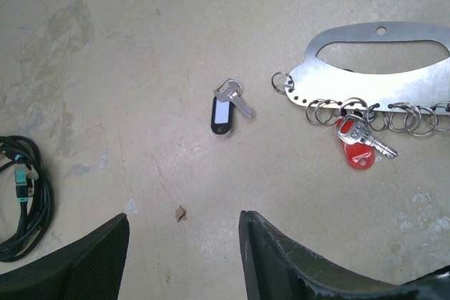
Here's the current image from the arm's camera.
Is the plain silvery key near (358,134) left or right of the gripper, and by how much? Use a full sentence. The sideways correction needed to align the end effector with the plain silvery key near (358,134) is 14.0 centimetres to the right.
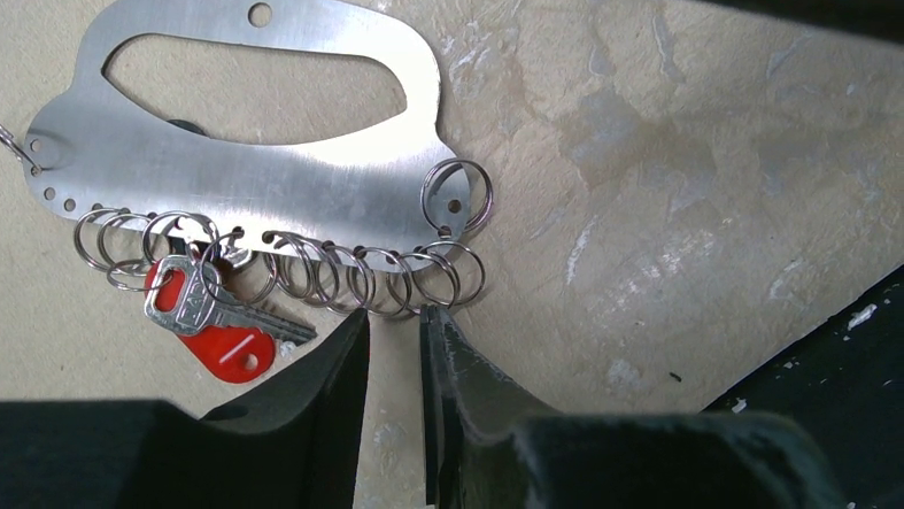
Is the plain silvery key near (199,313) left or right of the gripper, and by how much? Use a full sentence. The sideways correction needed to align the end effector with the plain silvery key near (199,313) is 6.3 centimetres to the left.
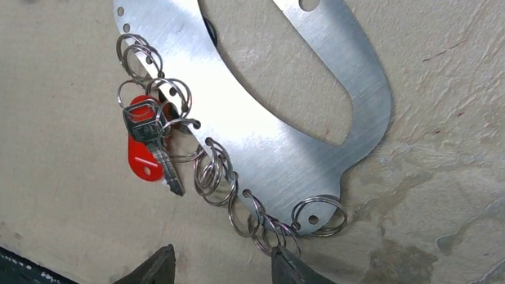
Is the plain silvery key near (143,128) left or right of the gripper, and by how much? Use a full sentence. The sideways correction needed to align the end effector with the plain silvery key near (143,128) is 4.1 centimetres to the left.
